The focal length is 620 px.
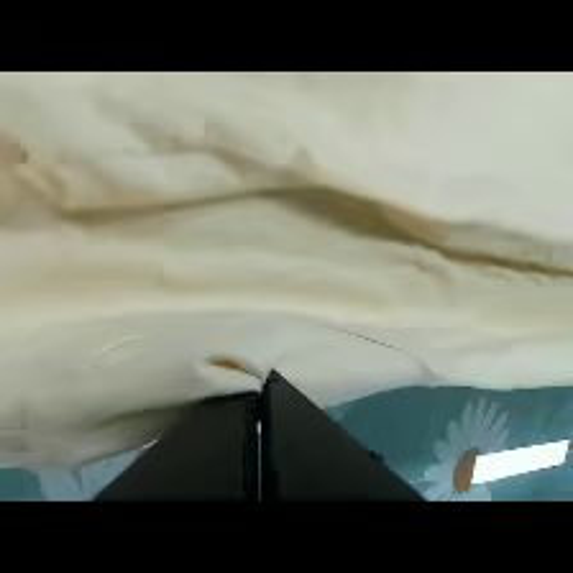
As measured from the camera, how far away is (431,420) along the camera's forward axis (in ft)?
1.495

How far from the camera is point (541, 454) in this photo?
57.2cm

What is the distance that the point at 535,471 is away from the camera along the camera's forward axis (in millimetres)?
574

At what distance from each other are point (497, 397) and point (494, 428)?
0.091 ft

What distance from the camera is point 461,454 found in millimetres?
490

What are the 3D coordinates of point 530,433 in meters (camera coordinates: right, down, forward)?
(0.238, 0.124, 0.555)

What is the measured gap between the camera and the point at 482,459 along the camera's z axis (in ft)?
1.676

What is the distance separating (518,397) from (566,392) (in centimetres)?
8.2

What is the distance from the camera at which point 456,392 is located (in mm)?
470

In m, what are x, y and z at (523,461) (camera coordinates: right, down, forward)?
(0.231, 0.150, 0.555)

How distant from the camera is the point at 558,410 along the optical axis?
0.577 m

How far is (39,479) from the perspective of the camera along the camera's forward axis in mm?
274

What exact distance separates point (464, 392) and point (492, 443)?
74 mm

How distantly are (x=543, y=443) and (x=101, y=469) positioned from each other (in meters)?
0.443

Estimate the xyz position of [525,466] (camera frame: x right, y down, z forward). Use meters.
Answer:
(0.235, 0.156, 0.560)

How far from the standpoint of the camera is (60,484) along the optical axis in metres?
0.280

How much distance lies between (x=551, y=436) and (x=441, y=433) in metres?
0.177
